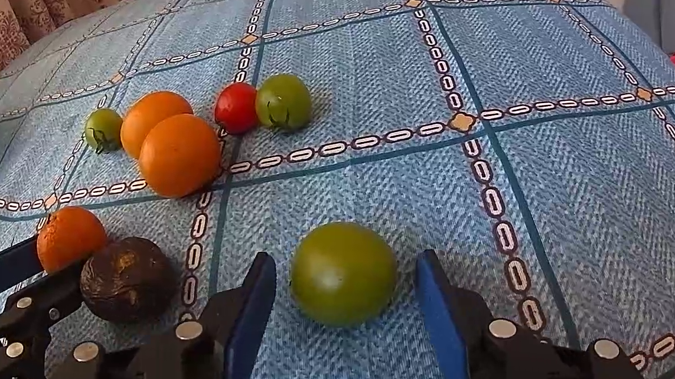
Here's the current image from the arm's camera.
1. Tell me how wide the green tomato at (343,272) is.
about 0.033 meters
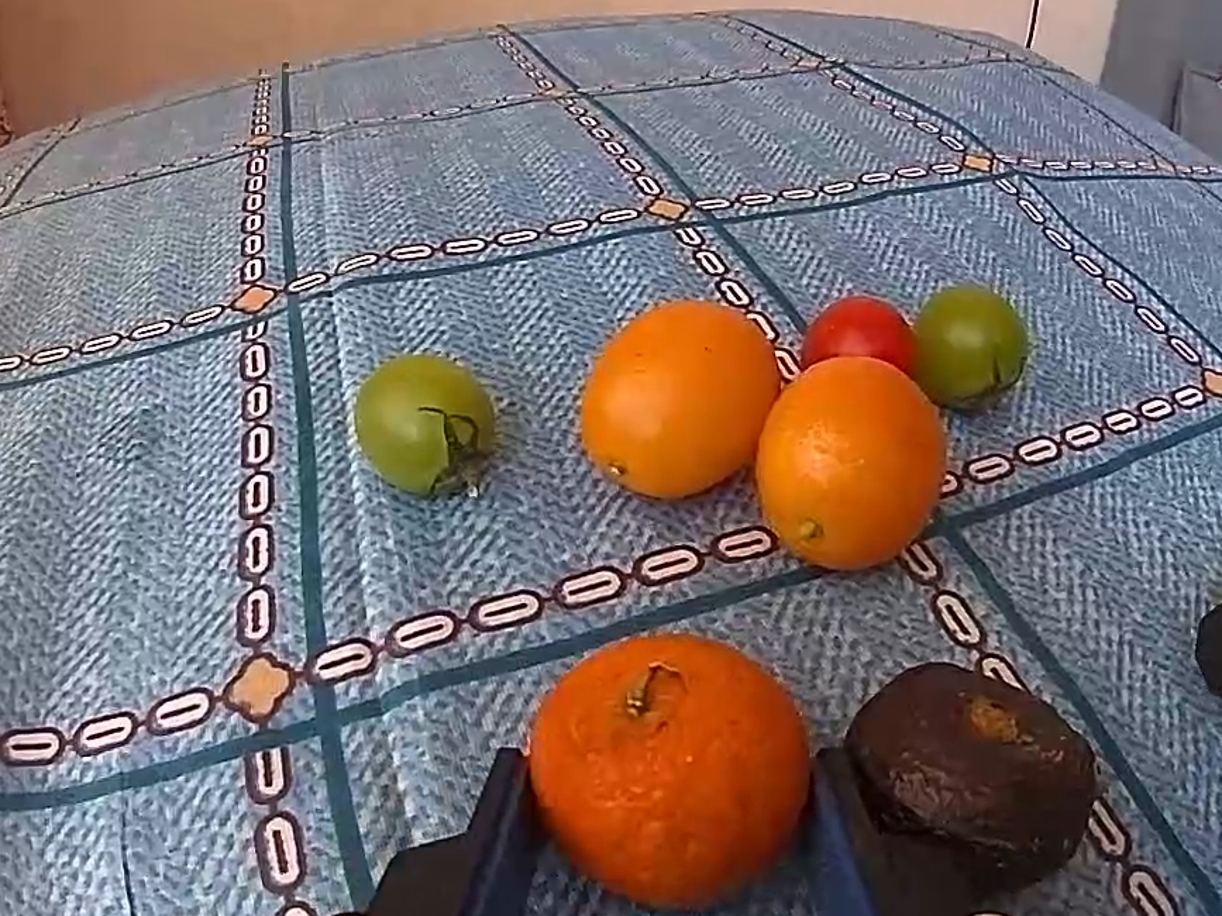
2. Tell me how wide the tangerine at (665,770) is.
about 0.035 meters
